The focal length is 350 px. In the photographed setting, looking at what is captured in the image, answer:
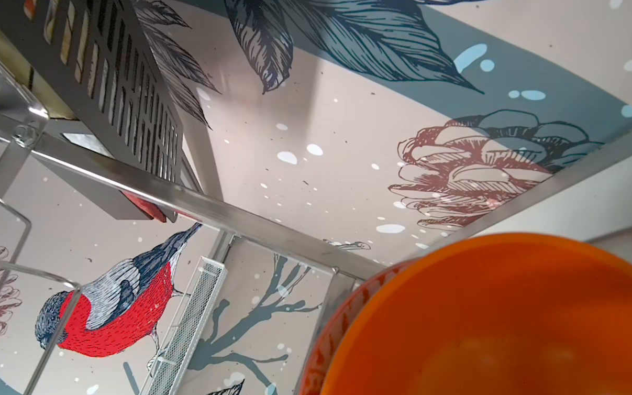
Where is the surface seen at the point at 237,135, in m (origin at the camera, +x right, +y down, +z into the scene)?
(-0.112, -0.081, 0.519)

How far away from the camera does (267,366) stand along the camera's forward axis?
0.76m

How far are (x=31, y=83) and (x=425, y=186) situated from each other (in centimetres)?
37.6

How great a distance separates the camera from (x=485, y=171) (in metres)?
0.36

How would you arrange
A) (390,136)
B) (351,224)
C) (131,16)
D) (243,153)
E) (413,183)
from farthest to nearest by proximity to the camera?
(351,224), (243,153), (413,183), (390,136), (131,16)

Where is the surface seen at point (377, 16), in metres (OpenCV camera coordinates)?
(0.046, -0.125, 0.274)

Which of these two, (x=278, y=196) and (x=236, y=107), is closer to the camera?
(x=236, y=107)

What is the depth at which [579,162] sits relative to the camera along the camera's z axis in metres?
0.29

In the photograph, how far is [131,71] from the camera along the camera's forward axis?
289 mm

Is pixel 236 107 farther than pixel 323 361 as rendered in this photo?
Yes

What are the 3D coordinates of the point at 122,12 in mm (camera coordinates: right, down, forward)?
(-144, -127, 276)

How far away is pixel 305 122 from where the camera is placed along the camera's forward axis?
16.74 inches

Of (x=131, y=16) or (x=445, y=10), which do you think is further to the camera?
(x=131, y=16)

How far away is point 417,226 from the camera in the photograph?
531 mm

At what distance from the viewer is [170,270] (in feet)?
2.63

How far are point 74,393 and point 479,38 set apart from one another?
0.90 meters

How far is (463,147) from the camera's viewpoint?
1.150 feet

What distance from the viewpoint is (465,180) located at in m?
0.39

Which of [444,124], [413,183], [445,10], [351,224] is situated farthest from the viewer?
[351,224]

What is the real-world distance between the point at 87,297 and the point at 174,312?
0.19 m

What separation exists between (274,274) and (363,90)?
56.6 centimetres

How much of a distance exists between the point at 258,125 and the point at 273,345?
1.635 feet

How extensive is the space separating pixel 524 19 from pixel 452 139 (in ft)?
0.42
